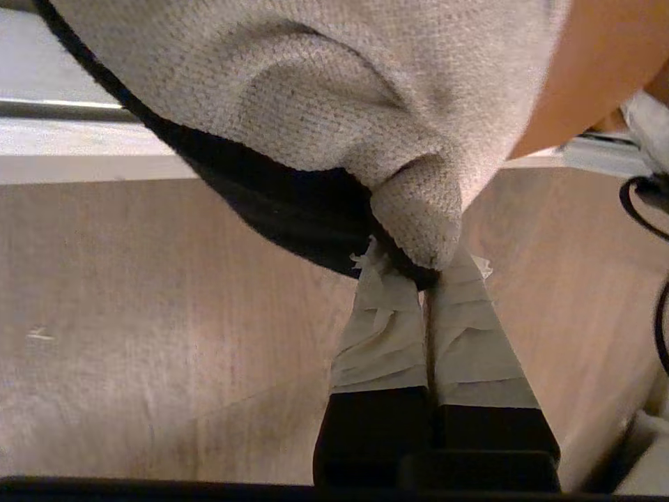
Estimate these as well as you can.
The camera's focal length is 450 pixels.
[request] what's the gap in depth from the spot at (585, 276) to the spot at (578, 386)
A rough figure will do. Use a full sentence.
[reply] The additional distance from the camera to the spot at (578, 386), beyond the spot at (585, 276), is 247 mm.
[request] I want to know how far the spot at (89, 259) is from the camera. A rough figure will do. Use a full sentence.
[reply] The scene depth at the spot at (89, 259) is 316 mm.
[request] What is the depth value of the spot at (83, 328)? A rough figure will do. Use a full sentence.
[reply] From the lens, the spot at (83, 328) is about 324 mm away.
